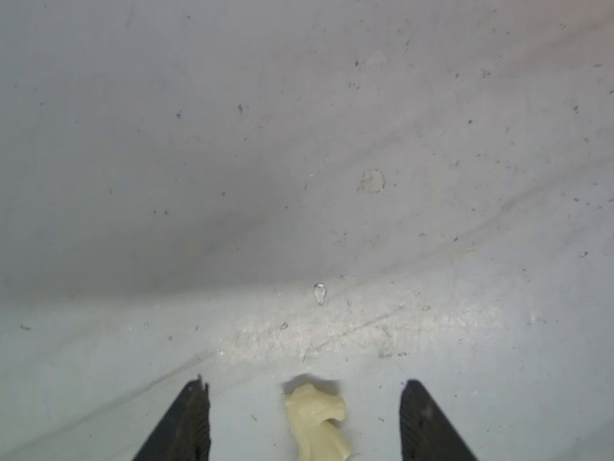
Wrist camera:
Q1. What is the knight seen at <322, 448>'s position relative to the fingertips, in the tool frame? Tell me briefly.
A1. 1.2 cm to the right, 7.3 cm down and 3.0 cm forward to get there.

